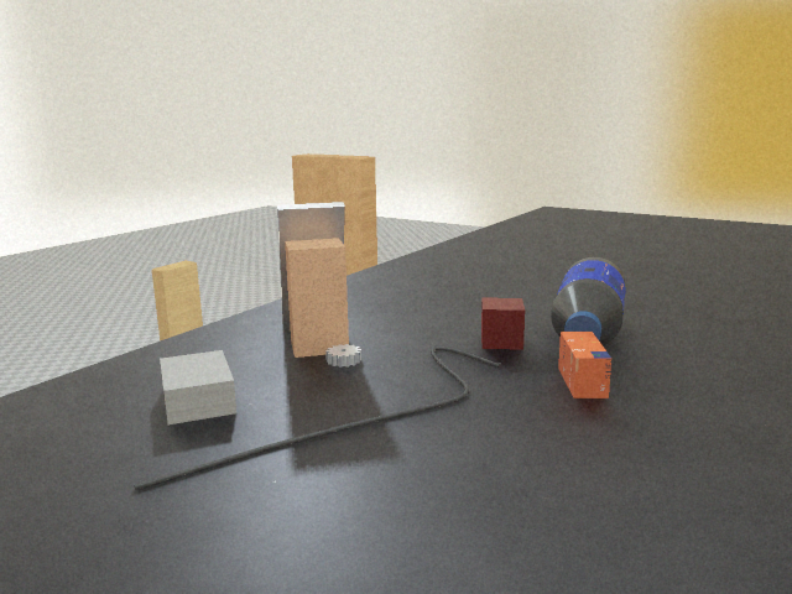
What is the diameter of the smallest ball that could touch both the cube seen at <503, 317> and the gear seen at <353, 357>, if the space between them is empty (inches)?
4.4
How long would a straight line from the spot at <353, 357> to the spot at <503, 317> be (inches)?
5.5
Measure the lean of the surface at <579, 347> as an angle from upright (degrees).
89
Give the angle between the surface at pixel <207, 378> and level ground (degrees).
1
